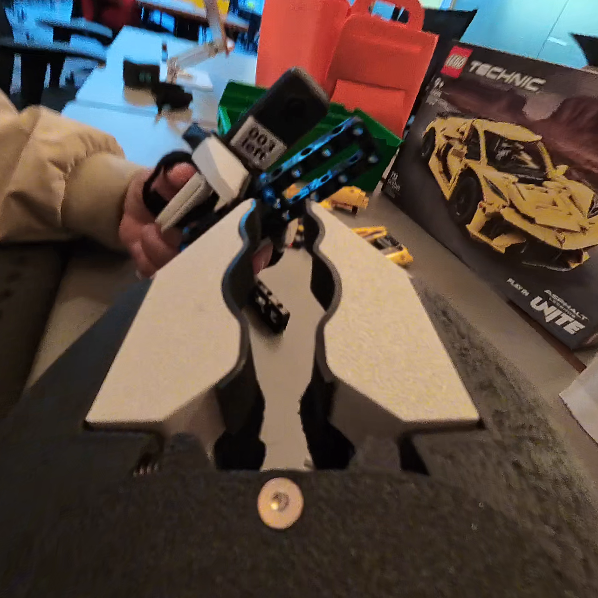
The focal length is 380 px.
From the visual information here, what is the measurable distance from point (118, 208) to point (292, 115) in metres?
0.164

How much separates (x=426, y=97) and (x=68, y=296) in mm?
572

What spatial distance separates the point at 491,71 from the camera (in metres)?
0.475

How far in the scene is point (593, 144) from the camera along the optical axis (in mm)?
392

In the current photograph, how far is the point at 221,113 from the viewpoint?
25.20 inches

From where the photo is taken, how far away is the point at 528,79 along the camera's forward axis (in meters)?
0.438

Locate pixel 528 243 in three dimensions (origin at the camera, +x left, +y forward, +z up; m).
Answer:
(-0.278, 0.462, 0.072)

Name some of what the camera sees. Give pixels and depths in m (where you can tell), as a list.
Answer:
- green bin [384, 157]
- yellow car [542, 184]: 0.440 m

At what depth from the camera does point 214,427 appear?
0.075 meters

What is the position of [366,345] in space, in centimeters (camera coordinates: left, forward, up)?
(-1.3, 8.0, -0.8)

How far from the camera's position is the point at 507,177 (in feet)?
1.551

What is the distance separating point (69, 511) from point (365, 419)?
0.152 feet

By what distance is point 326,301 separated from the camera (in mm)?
105

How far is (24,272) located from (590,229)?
54.0 centimetres

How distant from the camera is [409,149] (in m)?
0.607
